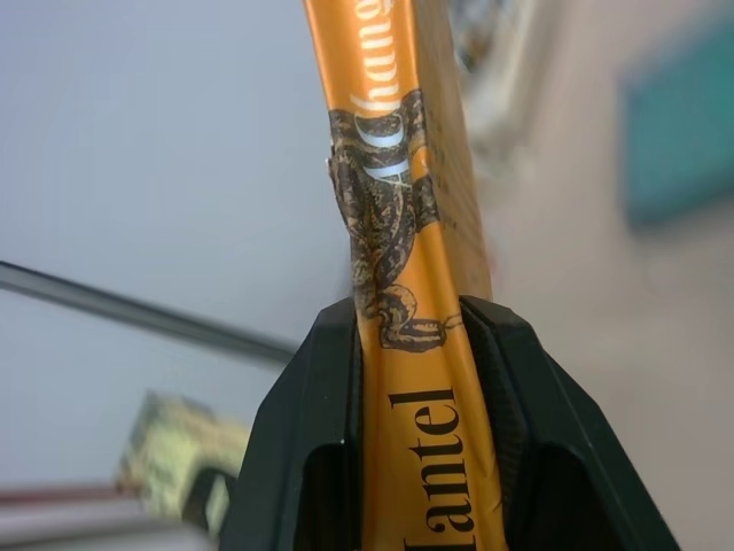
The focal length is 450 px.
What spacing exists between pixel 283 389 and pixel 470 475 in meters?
0.032

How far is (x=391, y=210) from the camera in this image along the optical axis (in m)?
0.073

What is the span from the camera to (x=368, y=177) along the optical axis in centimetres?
7.4

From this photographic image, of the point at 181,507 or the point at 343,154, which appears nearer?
the point at 343,154

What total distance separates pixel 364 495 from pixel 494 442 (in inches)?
0.87

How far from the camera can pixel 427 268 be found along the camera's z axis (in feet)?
0.236

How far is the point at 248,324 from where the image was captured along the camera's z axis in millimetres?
812

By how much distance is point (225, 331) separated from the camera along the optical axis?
0.802m

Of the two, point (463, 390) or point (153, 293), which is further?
point (153, 293)

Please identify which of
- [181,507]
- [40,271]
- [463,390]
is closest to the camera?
[463,390]

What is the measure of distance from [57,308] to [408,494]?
77.6 centimetres

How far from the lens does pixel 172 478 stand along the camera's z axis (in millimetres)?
276

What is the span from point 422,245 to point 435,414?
27 mm

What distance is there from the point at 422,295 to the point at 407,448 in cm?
2.4

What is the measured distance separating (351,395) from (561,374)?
0.032 metres

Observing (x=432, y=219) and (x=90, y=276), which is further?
(x=90, y=276)

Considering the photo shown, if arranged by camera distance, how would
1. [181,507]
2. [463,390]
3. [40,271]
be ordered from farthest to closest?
[40,271] → [181,507] → [463,390]

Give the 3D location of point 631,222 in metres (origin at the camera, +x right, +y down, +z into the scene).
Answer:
(0.249, -0.052, 0.424)

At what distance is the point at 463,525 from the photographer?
7.0 centimetres

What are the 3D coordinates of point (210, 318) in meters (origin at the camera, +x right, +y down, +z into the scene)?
(-0.272, 0.071, 0.794)

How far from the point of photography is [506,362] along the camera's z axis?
71 mm

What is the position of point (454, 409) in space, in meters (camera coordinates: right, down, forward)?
(0.014, 0.020, 0.070)

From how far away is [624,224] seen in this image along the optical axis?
0.431 meters
